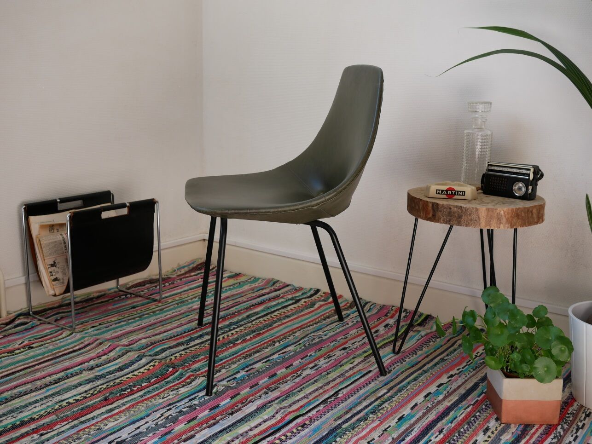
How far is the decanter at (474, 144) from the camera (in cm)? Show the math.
Endpoints: (480, 101), (474, 185)
Actual size: about 24.3 cm
Size in pixels = sqrt((480 - 474)^2 + (185 - 101)^2) = 84 px
Focal length: about 680 px
Distance from the camera = focal length * actual size / size in pixels = 680 * 24.3 / 84 = 196.7 cm
